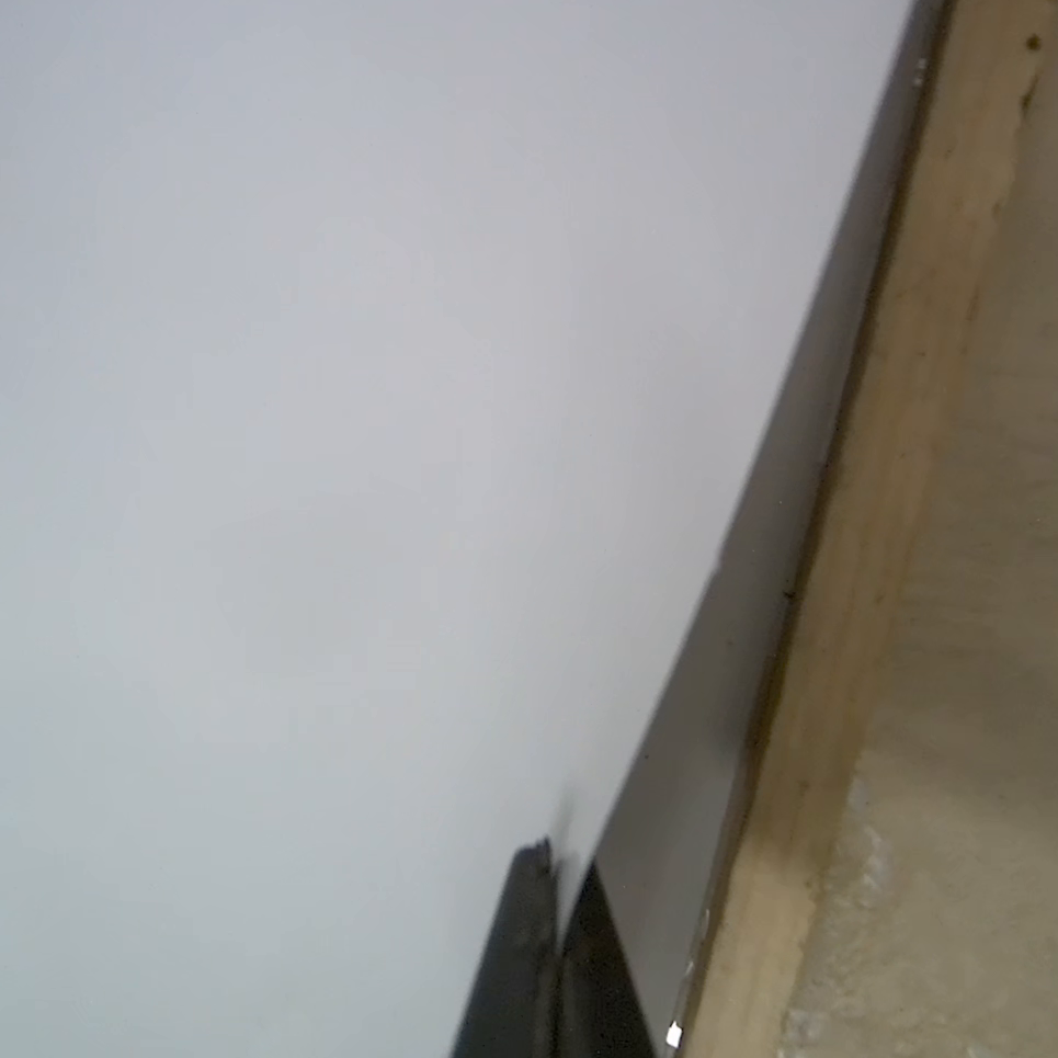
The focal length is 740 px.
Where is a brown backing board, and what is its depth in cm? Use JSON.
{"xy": [872, 490], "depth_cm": 12.1}
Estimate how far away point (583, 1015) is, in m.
0.067
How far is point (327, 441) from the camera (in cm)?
12.1
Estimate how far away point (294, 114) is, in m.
0.126
